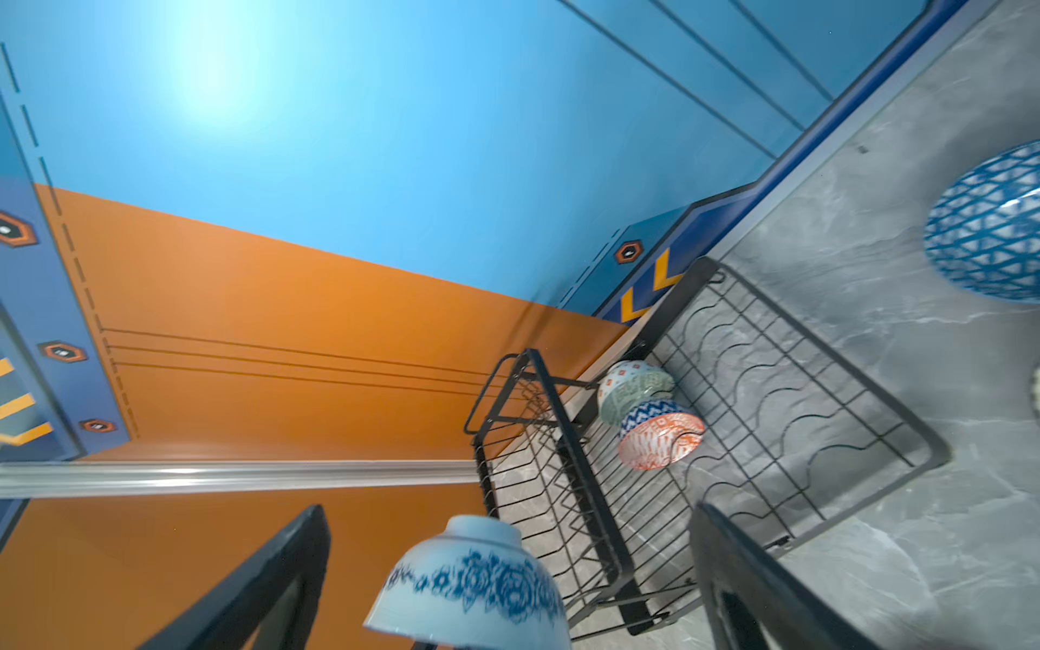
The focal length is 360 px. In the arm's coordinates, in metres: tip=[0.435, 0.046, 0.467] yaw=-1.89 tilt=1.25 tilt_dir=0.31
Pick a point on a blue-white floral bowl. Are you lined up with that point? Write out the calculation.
Blue-white floral bowl: at (467, 592)
Going straight down, the gripper lands at: (979, 492)
Error right in the picture ≈ -0.101 m
Error up in the picture ≈ -0.035 m
Picture right, in the arm's axes = (cos(yaw), sin(yaw)) = (cos(-1.89), sin(-1.89)) = (-0.314, -0.949)
Picture up, in the arm's axes = (-sin(yaw), cos(yaw)) = (0.949, -0.314)
Move = error right * picture right + error up * picture up = -0.101 * (-0.314, -0.949) + (-0.035) * (0.949, -0.314) = (-0.002, 0.107) m
New position = tip + move = (0.435, 0.046) + (-0.002, 0.107) = (0.433, 0.153) m
Distance to move = sqrt((-0.002)^2 + 0.107^2) = 0.107 m
Lined up (within 0.02 m)? 0.107 >= 0.02, so no
